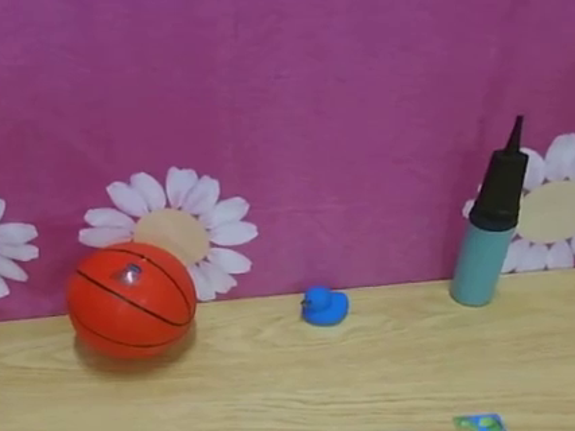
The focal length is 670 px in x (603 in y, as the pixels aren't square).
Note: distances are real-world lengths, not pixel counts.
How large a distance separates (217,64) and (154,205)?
0.17 metres

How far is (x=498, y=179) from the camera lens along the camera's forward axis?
0.65 metres

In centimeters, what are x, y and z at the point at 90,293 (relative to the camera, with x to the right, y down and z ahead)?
(-19.0, 8.2, 63.0)

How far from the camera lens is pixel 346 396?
647 millimetres

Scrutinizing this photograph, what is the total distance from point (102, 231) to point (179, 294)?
11.7 centimetres

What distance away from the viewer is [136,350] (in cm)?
64.5

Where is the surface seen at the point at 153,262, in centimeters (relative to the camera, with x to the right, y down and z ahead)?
(-12.7, 4.9, 63.5)

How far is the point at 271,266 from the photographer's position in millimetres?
744

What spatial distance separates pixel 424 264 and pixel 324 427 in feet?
0.83

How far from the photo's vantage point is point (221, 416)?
62.2 cm

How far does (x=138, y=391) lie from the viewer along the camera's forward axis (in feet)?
2.11

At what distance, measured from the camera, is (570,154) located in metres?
0.71

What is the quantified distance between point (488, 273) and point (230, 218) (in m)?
0.27

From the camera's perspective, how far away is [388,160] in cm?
69.4

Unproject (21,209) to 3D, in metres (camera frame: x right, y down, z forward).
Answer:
(-0.264, -0.008, 0.653)

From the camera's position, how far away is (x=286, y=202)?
0.70 m
